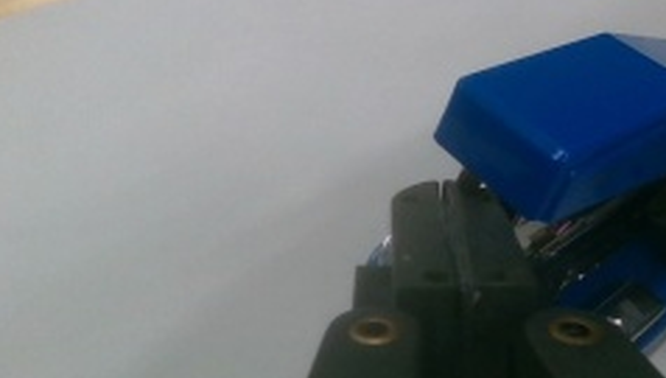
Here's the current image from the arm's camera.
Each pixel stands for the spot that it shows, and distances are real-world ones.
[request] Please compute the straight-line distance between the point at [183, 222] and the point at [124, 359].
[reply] 4.0cm
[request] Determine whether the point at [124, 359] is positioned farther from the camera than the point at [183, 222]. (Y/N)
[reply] N
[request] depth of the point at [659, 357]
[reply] 13.3cm
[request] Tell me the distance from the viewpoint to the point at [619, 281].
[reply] 12.7cm
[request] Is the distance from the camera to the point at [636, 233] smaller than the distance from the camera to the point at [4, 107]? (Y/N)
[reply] Y
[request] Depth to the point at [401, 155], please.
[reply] 17.9cm
